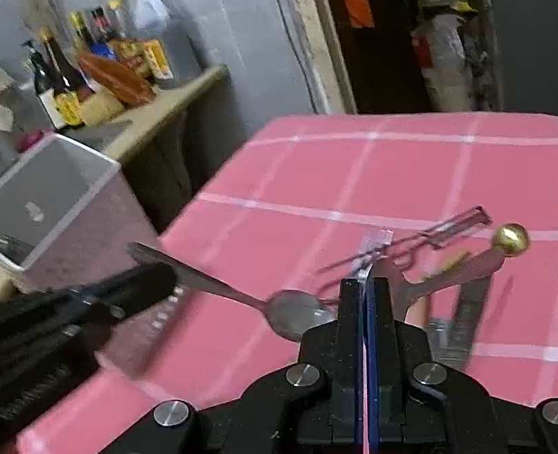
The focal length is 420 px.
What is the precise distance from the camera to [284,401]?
0.247 ft

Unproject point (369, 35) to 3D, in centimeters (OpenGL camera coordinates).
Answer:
(33.0, 73.1, -146.5)

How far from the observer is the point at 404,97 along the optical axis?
1591 millimetres

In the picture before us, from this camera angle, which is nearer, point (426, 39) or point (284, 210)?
point (284, 210)

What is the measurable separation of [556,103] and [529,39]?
0.215 metres

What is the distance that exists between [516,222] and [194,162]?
992 mm

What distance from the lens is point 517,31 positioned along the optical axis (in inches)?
34.54

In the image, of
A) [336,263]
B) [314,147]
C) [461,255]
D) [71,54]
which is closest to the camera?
[461,255]

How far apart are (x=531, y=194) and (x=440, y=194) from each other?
0.080 meters

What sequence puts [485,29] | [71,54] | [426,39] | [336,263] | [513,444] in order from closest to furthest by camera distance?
[513,444], [336,263], [71,54], [485,29], [426,39]

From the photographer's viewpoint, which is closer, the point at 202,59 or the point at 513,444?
the point at 513,444

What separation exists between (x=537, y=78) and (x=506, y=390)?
1.071m

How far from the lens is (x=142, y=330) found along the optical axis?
0.331 m

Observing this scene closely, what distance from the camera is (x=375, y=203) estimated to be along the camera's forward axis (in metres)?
0.369

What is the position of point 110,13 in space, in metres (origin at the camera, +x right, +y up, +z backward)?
(-0.451, 0.515, -0.909)

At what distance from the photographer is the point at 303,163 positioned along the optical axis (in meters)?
0.455

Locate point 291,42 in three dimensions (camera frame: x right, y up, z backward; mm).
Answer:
(17, 376, -808)

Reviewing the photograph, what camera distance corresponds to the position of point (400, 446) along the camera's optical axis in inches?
2.67

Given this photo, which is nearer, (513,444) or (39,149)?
(513,444)

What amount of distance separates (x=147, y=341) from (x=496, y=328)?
0.269 meters

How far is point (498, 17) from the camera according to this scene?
87.7 centimetres

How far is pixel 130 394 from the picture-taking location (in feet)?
1.000

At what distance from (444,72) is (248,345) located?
1.573m
